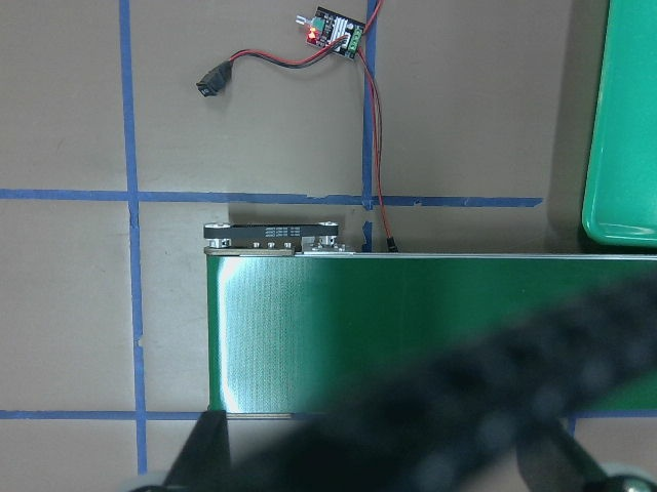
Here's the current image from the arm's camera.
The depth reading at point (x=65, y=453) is 522 millimeters.
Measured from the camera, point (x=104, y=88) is 471 millimeters away.
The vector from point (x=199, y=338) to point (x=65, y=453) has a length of 200 millimeters.
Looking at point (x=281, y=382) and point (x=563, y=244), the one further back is point (x=563, y=244).
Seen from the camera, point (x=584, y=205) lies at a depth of 480 millimeters.
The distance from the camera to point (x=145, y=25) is 464 millimeters.
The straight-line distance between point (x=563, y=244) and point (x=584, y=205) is 49 millimeters.
